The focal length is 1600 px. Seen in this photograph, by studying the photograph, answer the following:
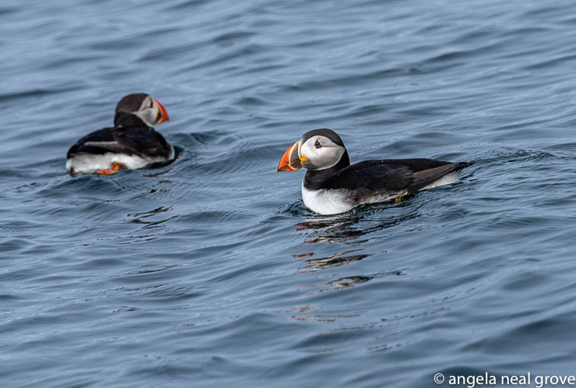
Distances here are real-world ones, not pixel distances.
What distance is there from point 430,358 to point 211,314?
2.80 meters

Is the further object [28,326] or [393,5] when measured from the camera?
[393,5]

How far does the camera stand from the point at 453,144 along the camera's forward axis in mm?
17703

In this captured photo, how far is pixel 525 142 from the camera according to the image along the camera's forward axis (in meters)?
16.8

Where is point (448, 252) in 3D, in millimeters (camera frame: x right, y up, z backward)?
(1145, -413, -11391)

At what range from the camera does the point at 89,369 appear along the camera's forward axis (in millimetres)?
9570

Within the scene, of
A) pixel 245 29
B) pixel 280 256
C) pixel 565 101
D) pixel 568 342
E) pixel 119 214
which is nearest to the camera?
pixel 568 342

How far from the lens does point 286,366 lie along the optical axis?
28.8 ft

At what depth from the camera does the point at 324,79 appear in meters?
24.9

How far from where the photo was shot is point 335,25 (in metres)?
30.4

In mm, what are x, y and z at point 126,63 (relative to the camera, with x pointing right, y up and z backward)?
(-3047, 2460, -30156)

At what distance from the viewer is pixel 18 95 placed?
92.5ft

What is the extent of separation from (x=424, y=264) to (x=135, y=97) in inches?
445

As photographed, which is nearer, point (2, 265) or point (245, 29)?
point (2, 265)

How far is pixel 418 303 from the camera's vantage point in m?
9.81

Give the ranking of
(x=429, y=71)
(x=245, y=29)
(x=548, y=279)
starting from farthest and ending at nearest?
(x=245, y=29) → (x=429, y=71) → (x=548, y=279)

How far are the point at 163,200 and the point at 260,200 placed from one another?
1367 mm

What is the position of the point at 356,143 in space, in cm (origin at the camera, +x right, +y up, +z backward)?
(83, 61, -1931)

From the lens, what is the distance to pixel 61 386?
9.24 m

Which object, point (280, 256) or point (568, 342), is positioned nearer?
point (568, 342)

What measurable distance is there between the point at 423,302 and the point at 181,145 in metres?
12.2

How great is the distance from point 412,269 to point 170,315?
5.54ft

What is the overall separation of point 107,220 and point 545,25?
1248cm
